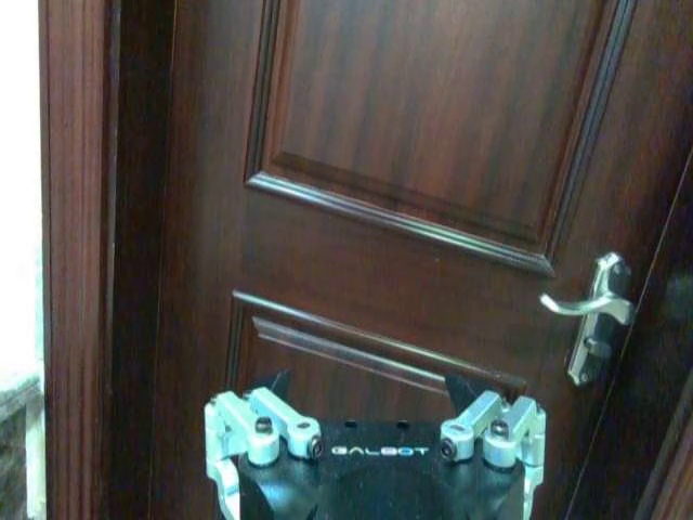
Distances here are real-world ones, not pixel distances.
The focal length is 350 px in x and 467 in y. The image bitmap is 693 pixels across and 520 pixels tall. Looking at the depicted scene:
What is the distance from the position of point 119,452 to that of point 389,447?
51.6 centimetres

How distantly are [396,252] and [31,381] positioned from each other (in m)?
0.47

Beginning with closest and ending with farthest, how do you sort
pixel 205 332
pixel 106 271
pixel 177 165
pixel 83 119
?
pixel 83 119 → pixel 106 271 → pixel 177 165 → pixel 205 332

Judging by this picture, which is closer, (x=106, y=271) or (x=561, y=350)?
(x=106, y=271)

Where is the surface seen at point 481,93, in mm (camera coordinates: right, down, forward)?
(161, -159, 449)

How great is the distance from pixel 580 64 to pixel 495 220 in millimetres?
170

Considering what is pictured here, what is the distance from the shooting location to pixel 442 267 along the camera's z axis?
19.23 inches

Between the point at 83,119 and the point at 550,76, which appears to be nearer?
the point at 83,119

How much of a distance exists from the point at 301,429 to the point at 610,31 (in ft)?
1.66

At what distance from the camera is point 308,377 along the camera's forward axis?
53.4 cm

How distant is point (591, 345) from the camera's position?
47.2 centimetres

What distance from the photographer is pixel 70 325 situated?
1.402 feet

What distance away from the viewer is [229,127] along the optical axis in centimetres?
47.8

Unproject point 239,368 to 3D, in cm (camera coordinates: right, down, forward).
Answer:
(-17.5, 12.3, 54.1)

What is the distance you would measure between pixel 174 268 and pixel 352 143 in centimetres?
29.3

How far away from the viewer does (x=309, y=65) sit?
0.46 meters

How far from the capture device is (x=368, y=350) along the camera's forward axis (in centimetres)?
51.8

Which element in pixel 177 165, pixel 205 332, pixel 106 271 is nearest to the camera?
pixel 106 271

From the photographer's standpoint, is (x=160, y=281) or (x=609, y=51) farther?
(x=160, y=281)

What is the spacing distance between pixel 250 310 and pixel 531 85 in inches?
17.35

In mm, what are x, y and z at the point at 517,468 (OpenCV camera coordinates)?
(58, 55, 126)

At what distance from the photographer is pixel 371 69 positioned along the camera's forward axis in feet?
1.49

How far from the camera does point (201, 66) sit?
18.32 inches
